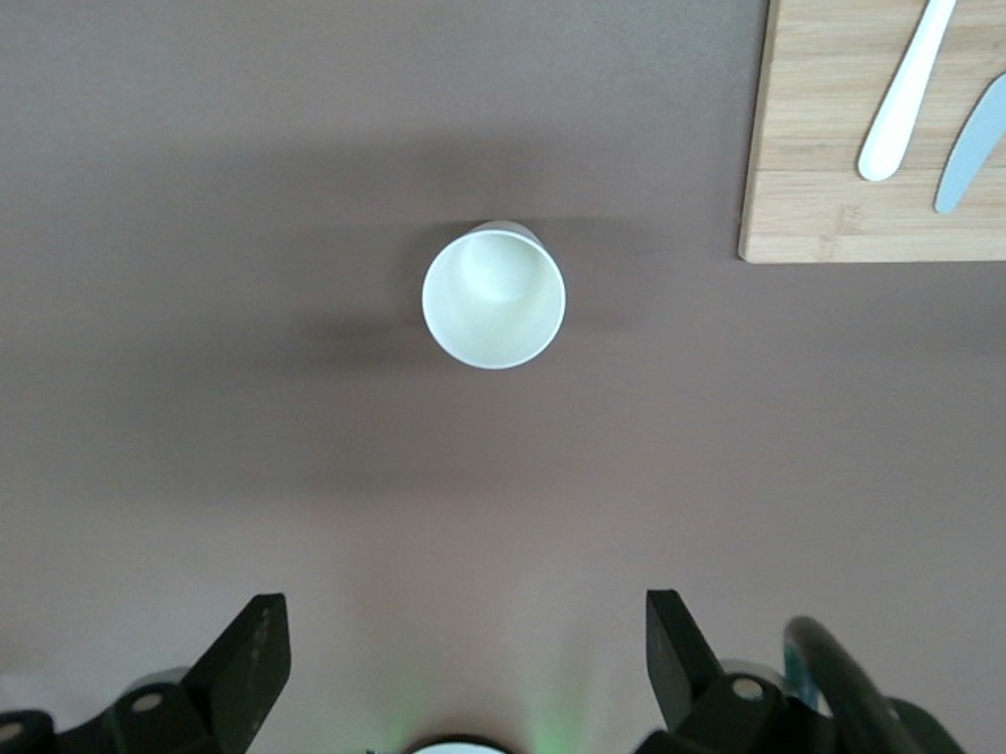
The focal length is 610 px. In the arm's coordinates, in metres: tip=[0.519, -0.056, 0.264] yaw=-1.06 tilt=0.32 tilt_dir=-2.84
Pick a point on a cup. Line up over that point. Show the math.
Cup: pixel (494, 291)
Spot straight below the gripper: (510, 323)
Gap right in the image: about -0.012 m
Gap up in the image: about 0.009 m
Image right, in the arm's axes = (cos(yaw), sin(yaw)) = (cos(-1.06), sin(-1.06)) = (0.489, -0.872)
Image up, in the arm's axes = (-sin(yaw), cos(yaw)) = (0.872, 0.489)
Move = gap right * image right + gap up * image up = -0.012 * (0.489, -0.872) + 0.009 * (0.872, 0.489) = (0.002, 0.015) m
New position = tip + move = (0.519, -0.056) + (0.002, 0.015) = (0.521, -0.041) m
Distance to move = sqrt(0.002^2 + 0.015^2) = 0.015 m
Already lined up (within 0.02 m)? 0.015 < 0.02, so yes
